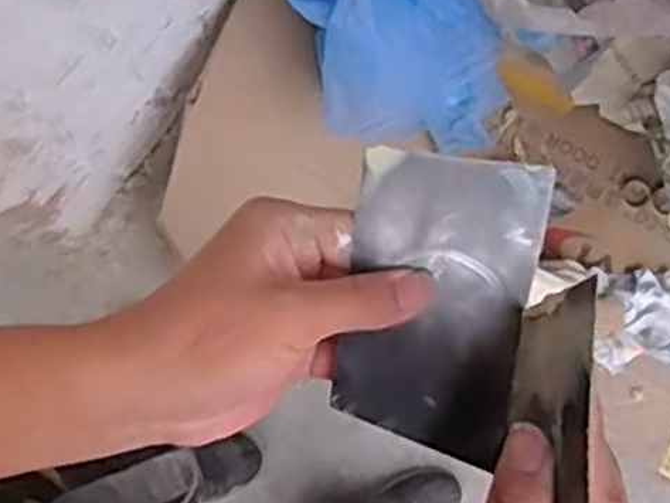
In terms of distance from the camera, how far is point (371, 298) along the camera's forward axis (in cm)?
36.7

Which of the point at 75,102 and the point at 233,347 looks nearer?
the point at 233,347

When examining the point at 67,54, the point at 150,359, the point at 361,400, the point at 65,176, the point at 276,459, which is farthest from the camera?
the point at 276,459

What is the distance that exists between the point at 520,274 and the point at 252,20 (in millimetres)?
958

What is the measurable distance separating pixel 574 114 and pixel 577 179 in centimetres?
9.3

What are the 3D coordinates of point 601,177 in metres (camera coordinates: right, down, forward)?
(0.383, -0.106, 1.338)

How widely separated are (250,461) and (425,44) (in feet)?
2.059

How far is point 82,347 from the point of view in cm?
34.9

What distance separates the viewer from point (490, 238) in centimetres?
37.3

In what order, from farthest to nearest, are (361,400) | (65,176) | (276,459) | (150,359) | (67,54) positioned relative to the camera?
(276,459)
(65,176)
(67,54)
(361,400)
(150,359)

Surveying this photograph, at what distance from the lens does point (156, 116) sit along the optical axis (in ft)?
4.314

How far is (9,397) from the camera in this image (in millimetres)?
354

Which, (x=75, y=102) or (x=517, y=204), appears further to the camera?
(x=75, y=102)

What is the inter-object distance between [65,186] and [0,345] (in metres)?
0.917

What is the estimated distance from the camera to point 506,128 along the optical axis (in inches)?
52.75

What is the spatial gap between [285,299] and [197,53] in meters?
0.993

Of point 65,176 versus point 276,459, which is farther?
point 276,459

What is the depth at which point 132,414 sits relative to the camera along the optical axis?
355mm

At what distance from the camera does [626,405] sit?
130.8 cm

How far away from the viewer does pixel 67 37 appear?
1.018m

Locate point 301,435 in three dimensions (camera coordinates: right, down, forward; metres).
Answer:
(-0.048, 0.264, 1.369)

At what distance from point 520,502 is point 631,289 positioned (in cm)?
104.2

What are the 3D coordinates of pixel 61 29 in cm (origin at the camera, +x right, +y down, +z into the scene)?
(-28.7, -23.4, 99.8)
